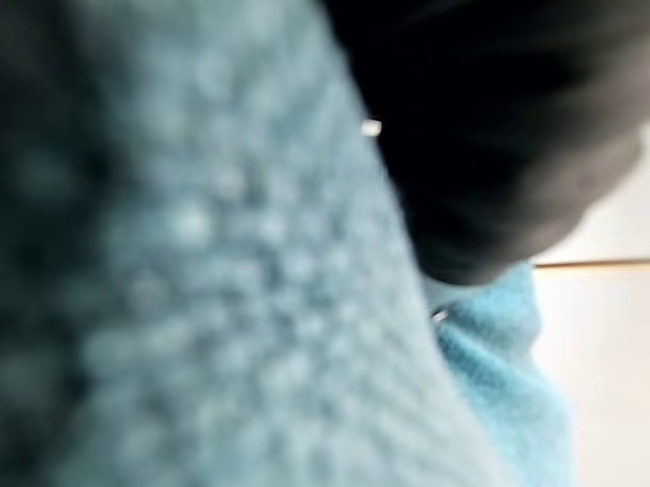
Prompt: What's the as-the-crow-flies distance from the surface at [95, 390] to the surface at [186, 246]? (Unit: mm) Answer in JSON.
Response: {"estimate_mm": 16}

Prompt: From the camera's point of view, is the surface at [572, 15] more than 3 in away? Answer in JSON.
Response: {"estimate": false}

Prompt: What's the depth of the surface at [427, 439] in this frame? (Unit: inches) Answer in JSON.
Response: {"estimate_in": 1.7}

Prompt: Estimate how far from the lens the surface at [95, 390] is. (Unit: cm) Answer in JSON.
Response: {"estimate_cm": 3.0}

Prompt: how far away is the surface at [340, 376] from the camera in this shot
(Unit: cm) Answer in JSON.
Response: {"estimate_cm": 3.8}

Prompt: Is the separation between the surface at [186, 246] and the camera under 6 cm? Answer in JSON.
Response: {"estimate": true}

